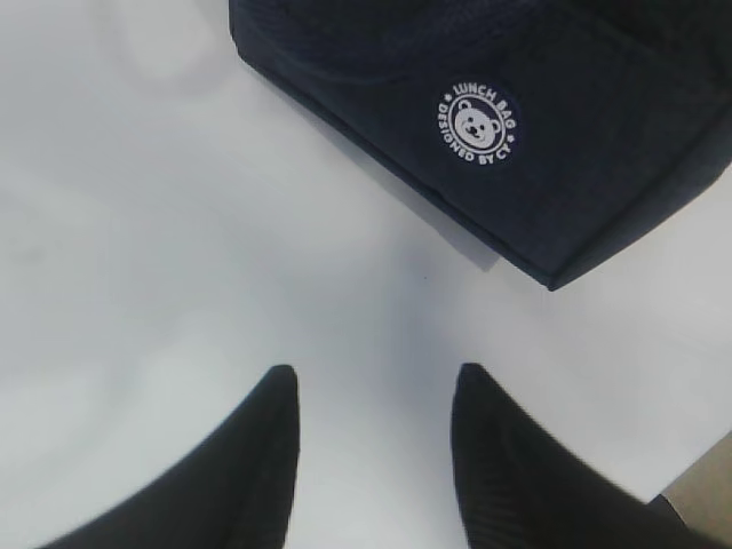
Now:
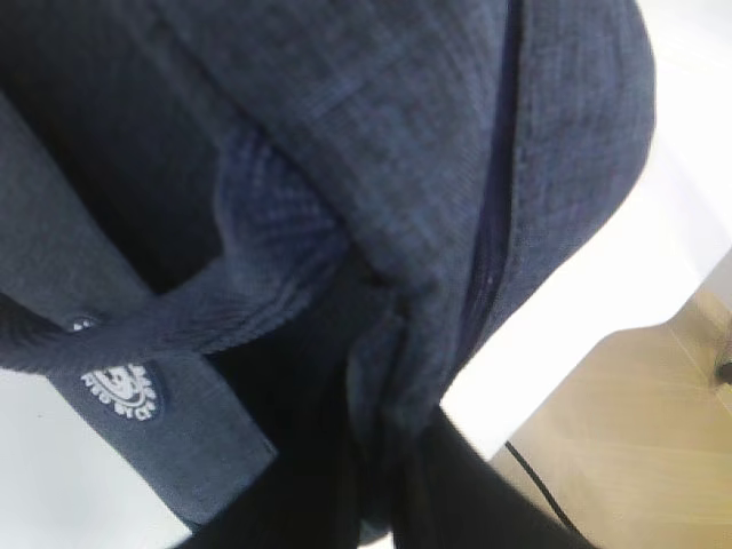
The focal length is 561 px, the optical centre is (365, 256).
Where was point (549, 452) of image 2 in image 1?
out of view
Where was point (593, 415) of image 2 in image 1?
out of view
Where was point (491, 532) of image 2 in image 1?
on the gripper
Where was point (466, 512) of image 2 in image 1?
on the gripper
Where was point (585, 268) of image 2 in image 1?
out of view
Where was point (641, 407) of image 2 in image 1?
out of view
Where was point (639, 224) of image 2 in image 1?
out of view
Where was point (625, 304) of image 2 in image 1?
out of view
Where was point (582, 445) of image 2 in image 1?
out of view
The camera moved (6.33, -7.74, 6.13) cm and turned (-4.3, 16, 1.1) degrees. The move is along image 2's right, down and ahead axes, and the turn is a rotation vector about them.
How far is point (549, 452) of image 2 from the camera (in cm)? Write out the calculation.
Same point in image 1: out of view, so can't triangulate
Depth by eye ≈ 119.8 cm
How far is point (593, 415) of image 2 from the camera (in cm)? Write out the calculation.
Same point in image 1: out of view, so can't triangulate
Depth by eye ≈ 125.5 cm
